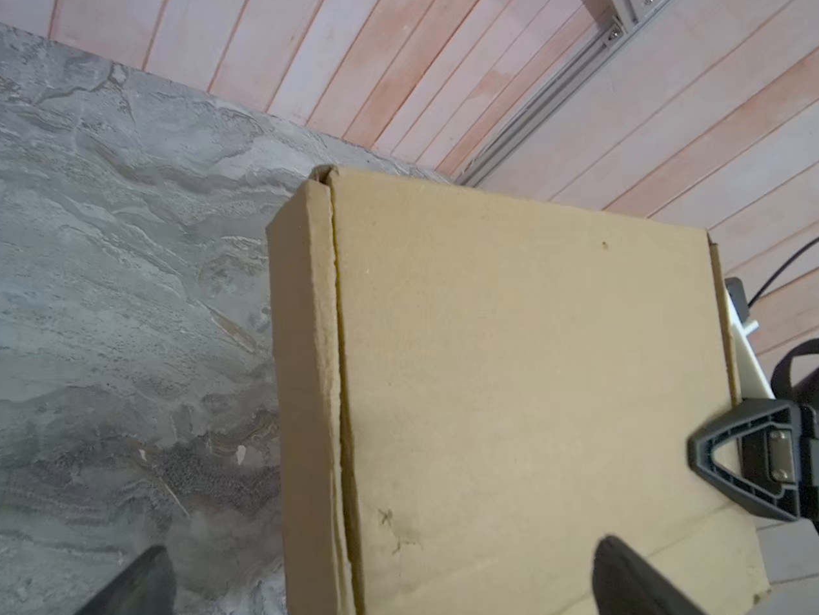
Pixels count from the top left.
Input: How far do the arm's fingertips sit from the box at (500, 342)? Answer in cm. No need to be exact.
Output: ~10 cm
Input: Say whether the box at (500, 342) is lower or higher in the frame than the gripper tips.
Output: higher
